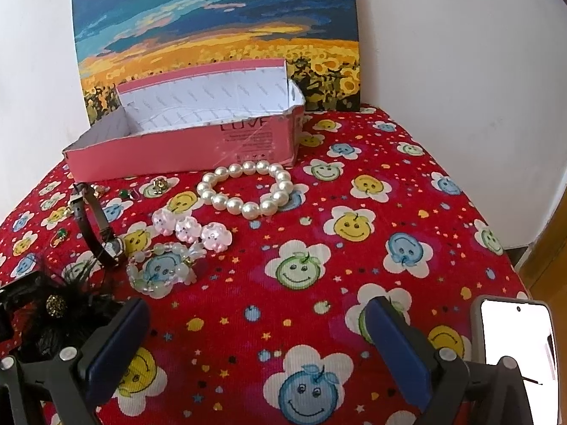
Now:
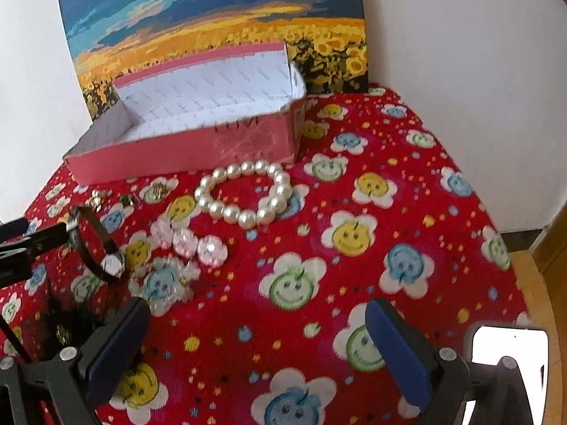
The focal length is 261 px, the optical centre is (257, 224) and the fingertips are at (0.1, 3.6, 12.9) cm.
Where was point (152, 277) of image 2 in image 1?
[152, 262]
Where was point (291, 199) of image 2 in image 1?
[292, 194]
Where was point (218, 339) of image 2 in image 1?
[224, 319]
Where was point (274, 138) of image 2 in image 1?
[276, 141]
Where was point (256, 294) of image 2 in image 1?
[262, 276]
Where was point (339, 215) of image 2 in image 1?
[339, 208]
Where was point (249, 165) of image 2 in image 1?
[251, 164]
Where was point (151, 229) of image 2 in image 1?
[152, 218]
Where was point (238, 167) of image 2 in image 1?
[240, 166]
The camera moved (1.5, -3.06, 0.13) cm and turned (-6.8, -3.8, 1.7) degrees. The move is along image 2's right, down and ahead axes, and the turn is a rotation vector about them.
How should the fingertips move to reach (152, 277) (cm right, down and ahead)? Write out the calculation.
Same point in image 1: (152, 262)
Lens distortion: small
Without the rotation = (152, 262) rotated by (6.8, 3.8, -1.7) degrees = (173, 233)
Disparity in y = 233 − 277 = -44 px
Pixels from centre = 233 − 224 = 9 px
Depth = (focal length × move down − pixels from centre × move ahead) / disparity = (261 × (-3.06) − 9 × 0.13) / (-44) = (-798.66 − 1.17) / (-44) = -799.83 / (-44) = 18.2 cm
Right of the camera ≈ -7.9 cm
Down from the camera ≈ 4.0 cm
From the fingertips = (right, down, depth) − fingertips = (-7.9, 4.0, 18.2) − (0.1, 3.6, 12.9) = (-8.0, 0.4, 5.3) cm
If I closed now, would that point be between the fingertips? no
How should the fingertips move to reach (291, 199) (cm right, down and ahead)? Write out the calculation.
Same point in image 1: (292, 194)
Lens distortion: small
Without the rotation = (292, 194) rotated by (6.8, 3.8, -1.7) degrees = (309, 160)
Disparity in y = 160 − 199 = -39 px
Pixels from centre = 160 − 224 = -64 px
Depth = (focal length × move down − pixels from centre × move ahead) / disparity = (261 × (-3.06) − (-64) × 0.13) / (-39) = (-798.66 − (-8.32)) / (-39) = -790.34 / (-39) = 20.3 cm
Right of the camera = (x − centre x) × depth / focal length = (291 − 257) × 20.3 / 261 = 2.6 cm
Down from the camera = (y − centre y) × depth / focal length = (199 − 224) × 20.3 / 261 = -1.9 cm
From the fingertips = (right, down, depth) − fingertips = (2.6, -1.9, 20.3) − (0.1, 3.6, 12.9) = (2.5, -5.5, 7.4) cm
If I closed now, would that point be between the fingertips? no
